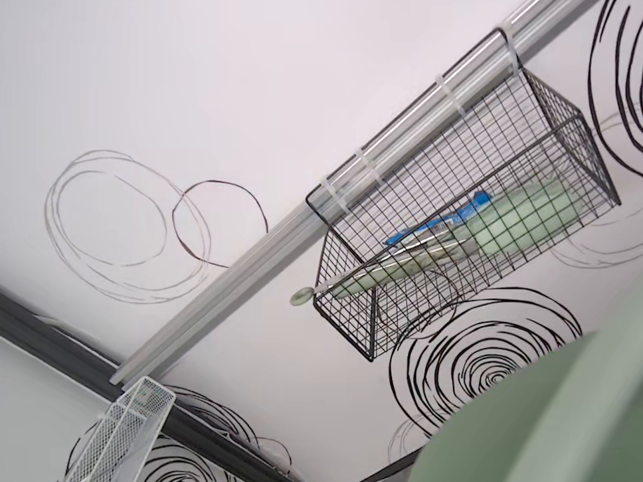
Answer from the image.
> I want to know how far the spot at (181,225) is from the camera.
It's about 61.2 cm away.
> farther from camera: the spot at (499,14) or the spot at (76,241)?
I'd go with the spot at (76,241).
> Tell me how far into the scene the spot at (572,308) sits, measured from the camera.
It's 59.3 cm away.
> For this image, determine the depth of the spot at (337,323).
Roughly 41.3 cm.
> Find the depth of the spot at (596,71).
46.0 cm.
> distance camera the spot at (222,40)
50.0 cm or so.
